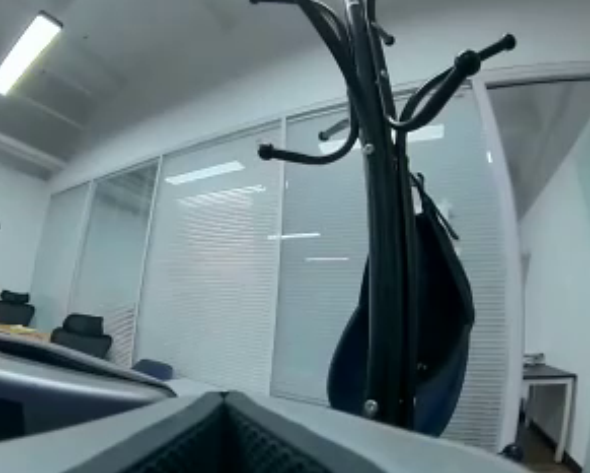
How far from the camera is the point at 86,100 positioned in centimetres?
303.2

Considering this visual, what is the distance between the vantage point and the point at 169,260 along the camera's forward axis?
199.9cm

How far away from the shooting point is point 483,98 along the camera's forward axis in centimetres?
145.7

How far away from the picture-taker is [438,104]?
0.262 m

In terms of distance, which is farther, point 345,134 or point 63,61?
point 63,61

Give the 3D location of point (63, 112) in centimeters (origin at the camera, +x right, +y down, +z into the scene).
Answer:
(-275.9, -157.7, 291.8)

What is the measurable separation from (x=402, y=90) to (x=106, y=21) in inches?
102.99

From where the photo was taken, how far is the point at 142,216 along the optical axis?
2274mm

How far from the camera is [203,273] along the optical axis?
185.5 cm

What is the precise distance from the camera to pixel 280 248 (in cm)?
169.2

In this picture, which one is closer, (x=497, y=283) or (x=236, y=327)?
(x=497, y=283)

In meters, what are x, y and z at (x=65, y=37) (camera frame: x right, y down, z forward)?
(-2.153, -2.030, 2.168)

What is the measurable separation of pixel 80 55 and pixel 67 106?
835 mm

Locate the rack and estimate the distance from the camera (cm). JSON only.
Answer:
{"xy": [367, 39], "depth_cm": 36.6}

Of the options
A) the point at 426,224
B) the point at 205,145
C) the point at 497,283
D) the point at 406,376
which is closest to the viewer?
the point at 406,376

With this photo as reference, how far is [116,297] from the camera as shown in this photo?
215.6 centimetres

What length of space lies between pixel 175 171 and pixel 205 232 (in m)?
0.658

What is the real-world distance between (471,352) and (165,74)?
325.7cm
